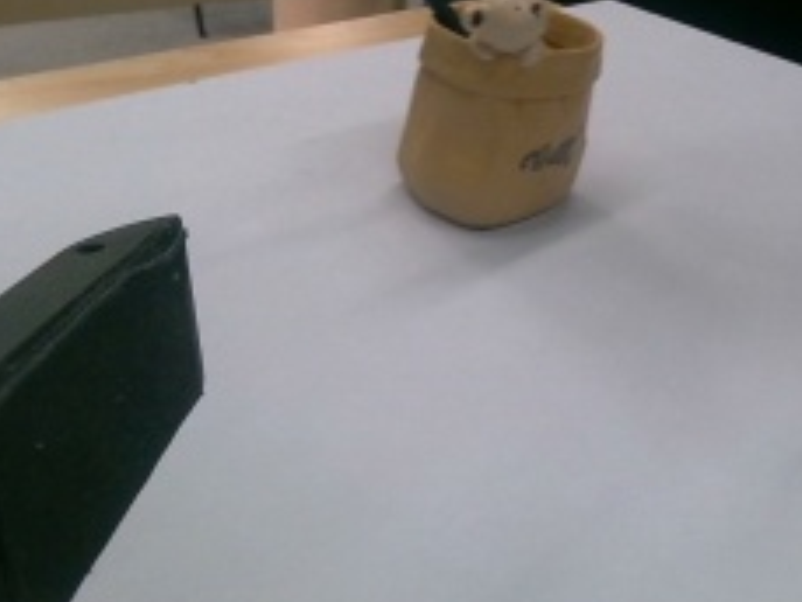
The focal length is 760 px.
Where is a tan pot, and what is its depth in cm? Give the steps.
Position in the image: (495, 117)
Endpoints: (412, 99), (584, 132)
Size in pixels = sqrt((584 - 412)^2 + (132 - 99)^2) = 175 px
Actual size: about 7.4 cm
Depth = focal length * actual size / size in pixels = 760 * 7.4 / 175 = 32.1 cm
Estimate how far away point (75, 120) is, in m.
0.365
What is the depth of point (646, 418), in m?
0.243
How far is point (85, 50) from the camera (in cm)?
218.5
